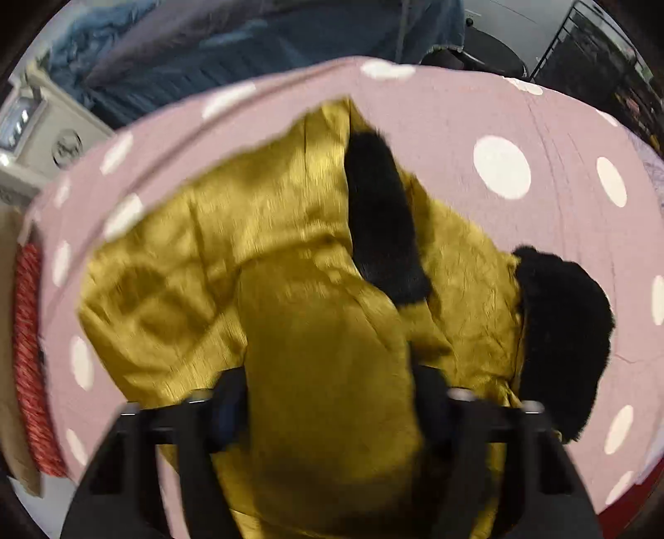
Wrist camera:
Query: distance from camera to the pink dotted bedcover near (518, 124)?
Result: It's about 192 millimeters away.
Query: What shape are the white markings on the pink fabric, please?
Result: They are round dots.
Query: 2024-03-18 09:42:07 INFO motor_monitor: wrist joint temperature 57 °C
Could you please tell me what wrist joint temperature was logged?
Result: The logged wrist joint temperature was 57 °C.
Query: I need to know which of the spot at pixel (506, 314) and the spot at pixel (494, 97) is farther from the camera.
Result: Farther: the spot at pixel (494, 97)
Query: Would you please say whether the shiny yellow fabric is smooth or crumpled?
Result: Crumpled
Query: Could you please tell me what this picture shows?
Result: A two-jawed gripper is over a shiny golden-yellow garment with black fuzzy trim, lying on a pink surface with white dots.
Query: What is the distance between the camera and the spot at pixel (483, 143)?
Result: 190 millimeters.
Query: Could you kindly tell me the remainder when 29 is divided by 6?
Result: Five
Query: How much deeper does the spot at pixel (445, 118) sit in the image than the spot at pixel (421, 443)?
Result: My estimate is 133 millimeters.
